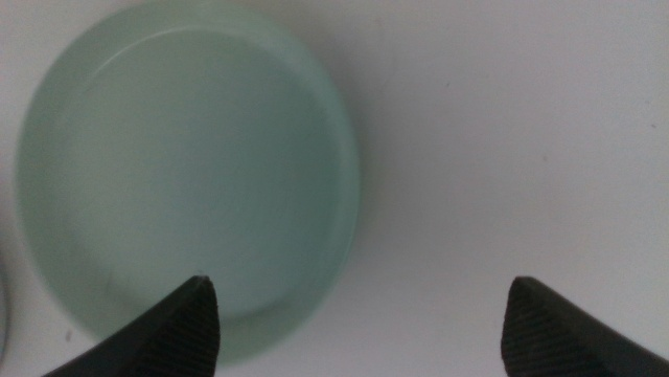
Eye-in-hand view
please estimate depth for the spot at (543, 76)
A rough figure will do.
23 cm

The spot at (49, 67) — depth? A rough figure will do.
28 cm

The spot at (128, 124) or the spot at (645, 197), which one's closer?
the spot at (645, 197)

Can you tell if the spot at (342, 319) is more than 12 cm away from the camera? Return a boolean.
true

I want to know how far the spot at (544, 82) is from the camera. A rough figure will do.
23 cm

